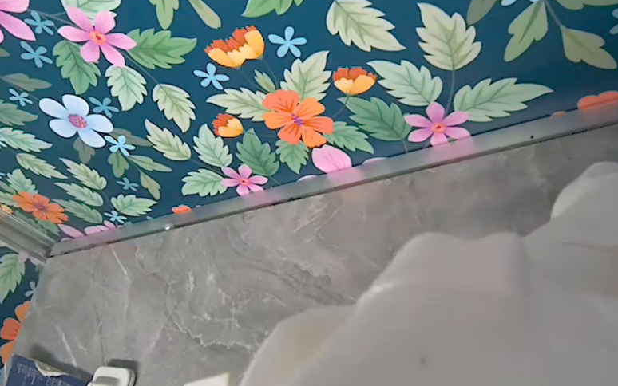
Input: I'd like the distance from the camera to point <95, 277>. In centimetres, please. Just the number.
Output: 75.2
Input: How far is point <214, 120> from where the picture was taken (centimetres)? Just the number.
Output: 57.6
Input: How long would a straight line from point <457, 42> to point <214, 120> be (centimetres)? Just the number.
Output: 26.0
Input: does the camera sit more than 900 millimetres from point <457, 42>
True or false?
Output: False
